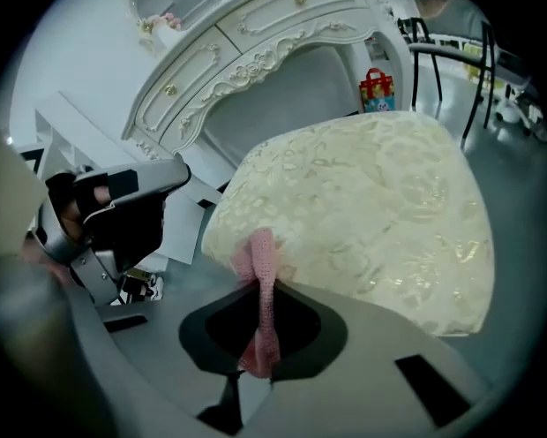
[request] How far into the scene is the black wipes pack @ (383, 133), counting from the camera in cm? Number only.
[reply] no black wipes pack in view
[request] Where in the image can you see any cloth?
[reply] (264, 260)
